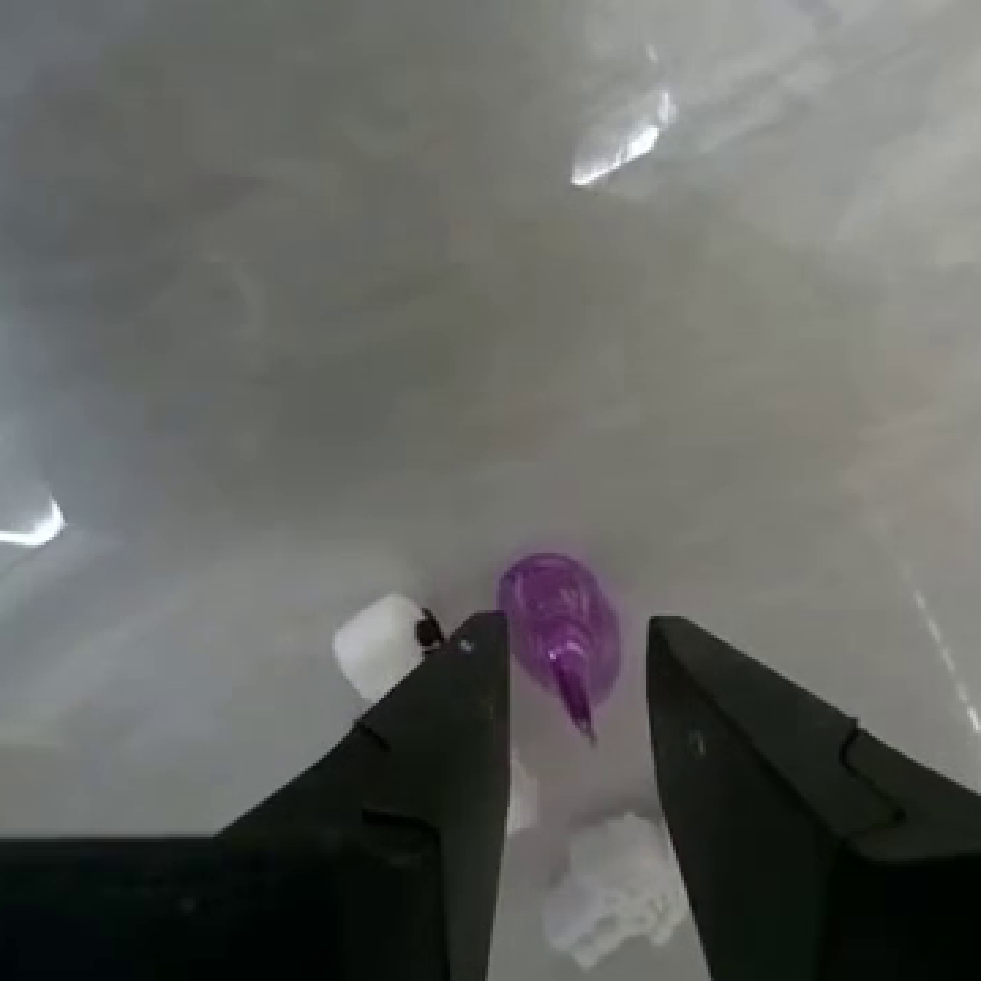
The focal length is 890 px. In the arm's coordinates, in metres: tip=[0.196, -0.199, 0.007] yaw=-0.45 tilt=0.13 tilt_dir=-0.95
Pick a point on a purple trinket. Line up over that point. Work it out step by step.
Purple trinket: at (557, 614)
Where the gripper would land: (565, 603)
Gap right in the image ≈ -0.001 m
Gap up in the image ≈ -0.002 m
Image right, in the arm's axes = (cos(yaw), sin(yaw)) = (cos(-0.45), sin(-0.45)) = (0.900, -0.435)
Image up, in the arm's axes = (-sin(yaw), cos(yaw)) = (0.435, 0.900)
Move = gap right · image right + gap up · image up = -0.001 · (0.900, -0.435) + (-0.002) · (0.435, 0.900) = (-0.002, -0.001) m
Goal = tip + move = (0.196, -0.199) + (-0.002, -0.001) = (0.194, -0.200) m
Distance to move = √((-0.002)² + (-0.001)²) = 0.002 m
Lined up before the move (within 0.02 m)? 0.002 < 0.02, so yes
